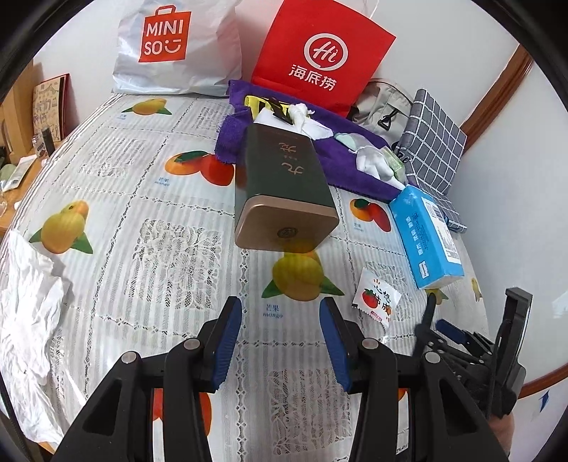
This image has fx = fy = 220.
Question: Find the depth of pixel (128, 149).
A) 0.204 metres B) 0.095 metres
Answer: A

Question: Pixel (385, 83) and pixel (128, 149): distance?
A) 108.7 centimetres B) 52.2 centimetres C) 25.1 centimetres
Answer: B

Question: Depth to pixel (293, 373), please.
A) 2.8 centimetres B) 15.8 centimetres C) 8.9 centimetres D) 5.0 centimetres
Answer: B

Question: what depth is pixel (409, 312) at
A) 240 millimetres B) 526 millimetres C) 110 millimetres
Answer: A

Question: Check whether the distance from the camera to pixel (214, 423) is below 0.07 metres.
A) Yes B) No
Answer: B

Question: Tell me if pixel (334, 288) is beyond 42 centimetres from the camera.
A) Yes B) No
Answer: B

